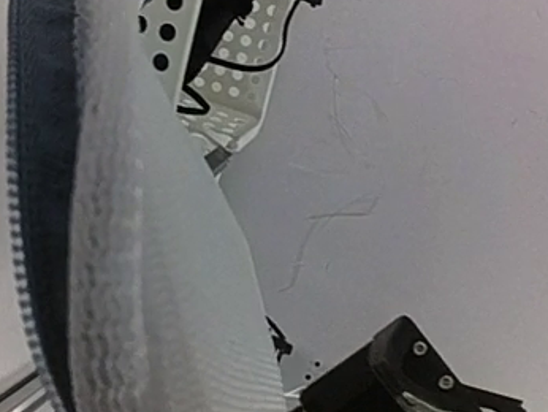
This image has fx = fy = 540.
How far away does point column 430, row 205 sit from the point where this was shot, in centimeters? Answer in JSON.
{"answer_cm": 76}
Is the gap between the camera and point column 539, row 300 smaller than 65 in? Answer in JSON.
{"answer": true}
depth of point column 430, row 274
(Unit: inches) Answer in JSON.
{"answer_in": 31}
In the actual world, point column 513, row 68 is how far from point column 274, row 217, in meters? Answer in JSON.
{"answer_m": 0.42}
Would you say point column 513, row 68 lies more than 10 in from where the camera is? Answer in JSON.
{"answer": true}
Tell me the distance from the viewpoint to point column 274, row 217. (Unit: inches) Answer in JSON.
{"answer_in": 31}
